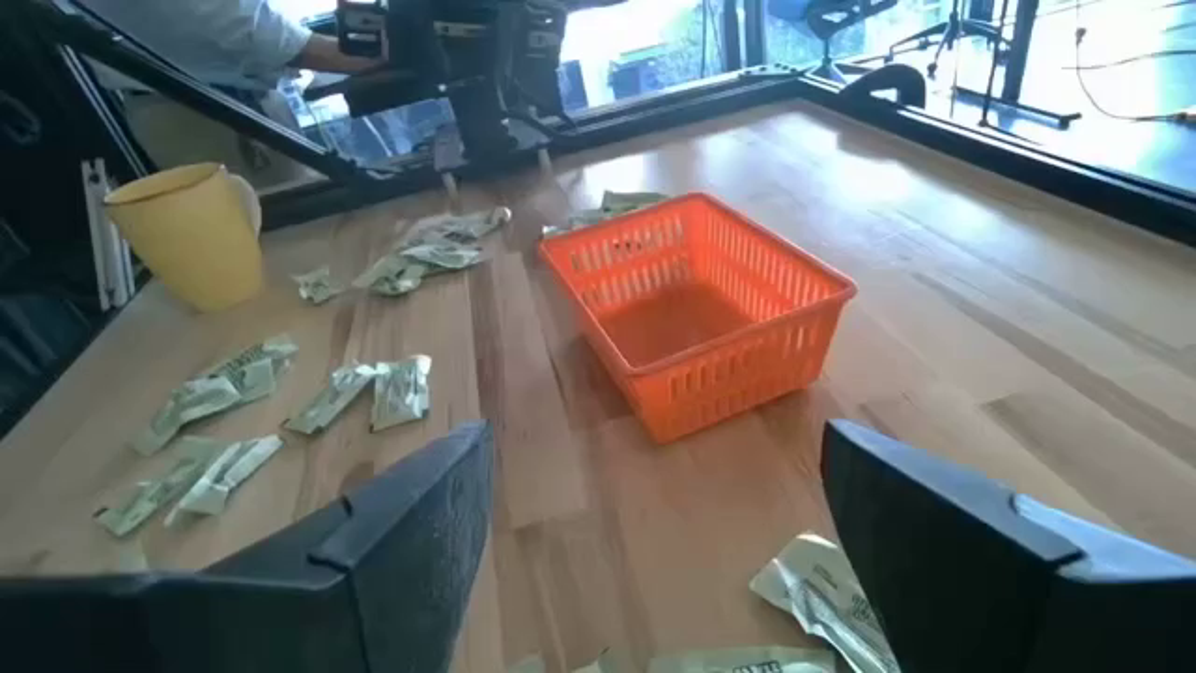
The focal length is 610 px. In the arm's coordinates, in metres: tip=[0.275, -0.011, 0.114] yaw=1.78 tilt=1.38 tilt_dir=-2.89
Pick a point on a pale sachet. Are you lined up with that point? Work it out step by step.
Pale sachet: pixel (808, 582)
Where the gripper would land if it went straight down: below the image
Gap right in the image ≈ 0.036 m
Gap up in the image ≈ 0.056 m
Image right, in the arm's axes = (cos(yaw), sin(yaw)) = (cos(1.78), sin(1.78)) = (-0.208, 0.978)
Image up, in the arm's axes = (-sin(yaw), cos(yaw)) = (-0.978, -0.208)
Move = gap right * image right + gap up * image up = 0.036 * (-0.208, 0.978) + 0.056 * (-0.978, -0.208) = (-0.062, 0.024) m
New position = tip + move = (0.275, -0.011) + (-0.062, 0.024) = (0.213, 0.013) m
Distance to move = sqrt((-0.062)^2 + 0.024^2) = 0.066 m
Lined up (within 0.02 m)? 0.066 >= 0.02, so no
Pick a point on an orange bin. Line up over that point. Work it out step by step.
Orange bin: pixel (707, 300)
Where the gripper would land if it went straight down: below the image
Gap right in the image ≈ 0.028 m
Gap up in the image ≈ 0.253 m
Image right, in the arm's axes = (cos(yaw), sin(yaw)) = (cos(1.78), sin(1.78)) = (-0.208, 0.978)
Image up, in the arm's axes = (-sin(yaw), cos(yaw)) = (-0.978, -0.208)
Move = gap right * image right + gap up * image up = 0.028 * (-0.208, 0.978) + 0.253 * (-0.978, -0.208) = (-0.253, -0.025) m
New position = tip + move = (0.275, -0.011) + (-0.253, -0.025) = (0.022, -0.036) m
Distance to move = sqrt((-0.253)^2 + (-0.025)^2) = 0.254 m
Lined up to begin with (within 0.02 m)? 0.254 >= 0.02, so no
